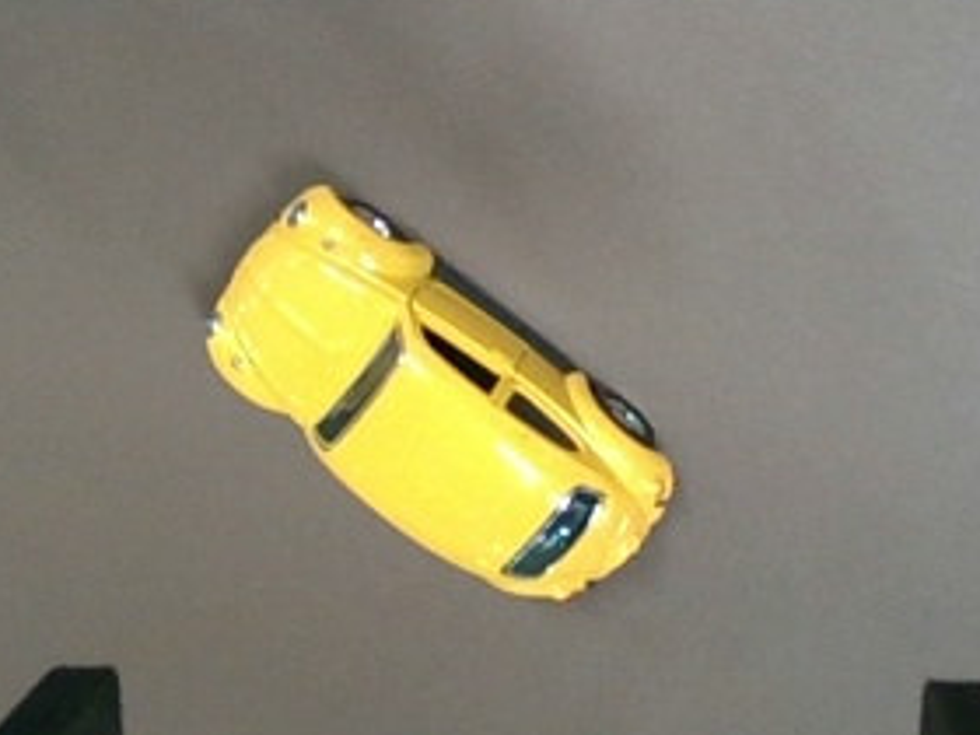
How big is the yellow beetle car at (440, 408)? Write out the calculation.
True span ≈ 10.3 cm
Edges: (244, 256), (631, 556)
Span in pixels = √((631 - 244)² + (556 - 256)²) = 490 px
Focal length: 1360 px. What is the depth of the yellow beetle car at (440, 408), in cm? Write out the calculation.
Depth = focal length · true span / span in pixels = 1360 · 10.3 / 490 = 28.6 cm
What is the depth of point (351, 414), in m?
0.271
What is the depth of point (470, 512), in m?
0.272
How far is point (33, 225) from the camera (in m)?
0.303
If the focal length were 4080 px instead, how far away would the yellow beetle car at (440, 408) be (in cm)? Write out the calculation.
Depth = focal length · true span / span in pixels = 4080 · 10.3 / 490 = 85.8 cm
